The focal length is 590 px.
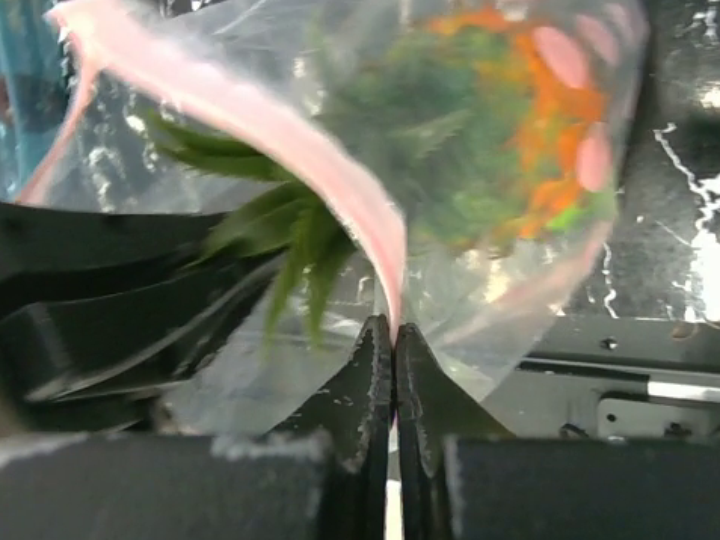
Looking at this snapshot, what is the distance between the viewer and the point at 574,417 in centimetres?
41.8

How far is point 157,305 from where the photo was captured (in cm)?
17.0

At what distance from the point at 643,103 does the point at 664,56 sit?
0.028 m

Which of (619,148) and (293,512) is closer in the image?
(293,512)

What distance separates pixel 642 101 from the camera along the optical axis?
0.342m

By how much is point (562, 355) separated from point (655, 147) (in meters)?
0.159

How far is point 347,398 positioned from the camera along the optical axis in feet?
0.316

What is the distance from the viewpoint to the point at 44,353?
0.141 metres

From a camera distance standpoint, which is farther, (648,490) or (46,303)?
(46,303)

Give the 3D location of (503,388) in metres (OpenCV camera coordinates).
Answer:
(0.109, 0.090, 0.444)

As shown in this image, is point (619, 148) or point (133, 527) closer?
point (133, 527)

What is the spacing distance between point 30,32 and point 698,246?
0.671 meters

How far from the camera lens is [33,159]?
63.4 centimetres

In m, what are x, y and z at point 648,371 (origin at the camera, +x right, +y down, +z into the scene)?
(0.196, 0.069, 0.388)

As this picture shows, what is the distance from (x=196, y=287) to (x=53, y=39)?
0.574 m

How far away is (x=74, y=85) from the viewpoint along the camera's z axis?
632mm

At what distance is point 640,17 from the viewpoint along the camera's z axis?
33.1cm

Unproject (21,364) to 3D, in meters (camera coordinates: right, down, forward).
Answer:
(-0.078, 0.022, 0.142)

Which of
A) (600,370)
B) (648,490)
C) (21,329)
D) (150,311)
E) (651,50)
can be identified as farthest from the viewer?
(600,370)

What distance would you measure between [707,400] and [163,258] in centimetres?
34.7

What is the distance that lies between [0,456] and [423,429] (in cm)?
5.3

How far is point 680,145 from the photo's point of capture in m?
0.337

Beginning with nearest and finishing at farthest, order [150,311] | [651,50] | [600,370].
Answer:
[150,311] < [651,50] < [600,370]
